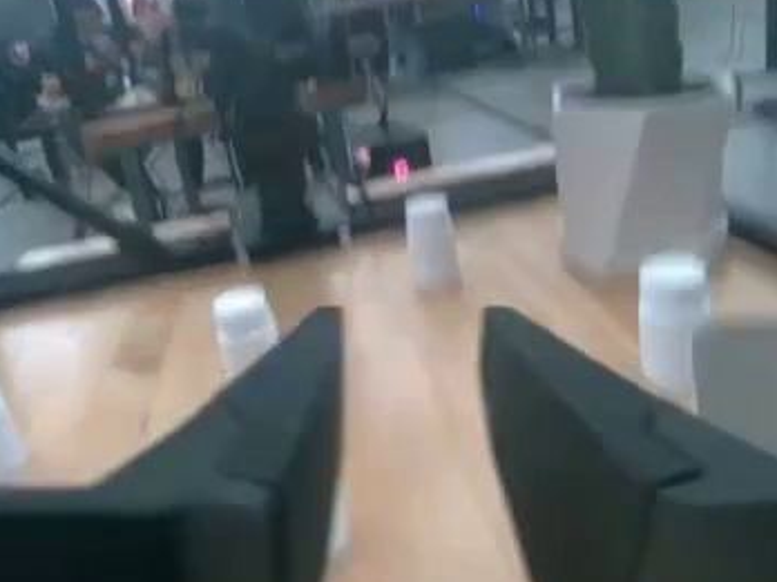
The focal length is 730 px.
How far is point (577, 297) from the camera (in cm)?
55.5
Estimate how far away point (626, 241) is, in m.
0.559
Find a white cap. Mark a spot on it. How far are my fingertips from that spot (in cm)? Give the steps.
Where the fingertips would meet: pixel (420, 350), depth ≈ 10.9 cm
White cap: pixel (242, 306), depth ≈ 47.4 cm
Ahead = object depth - fingertip depth = 47.4 - 10.9 = 36.5 cm
Right of the fingertips ≈ -8.1 cm
Down from the fingertips ≈ 3.4 cm
Total distance = √(ahead² + right² + down²) = √(36.5² + (-8.1)² + 3.4²) = 37.5 cm
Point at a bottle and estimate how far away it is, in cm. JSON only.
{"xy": [673, 273], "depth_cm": 41.1}
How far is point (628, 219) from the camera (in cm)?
55.1
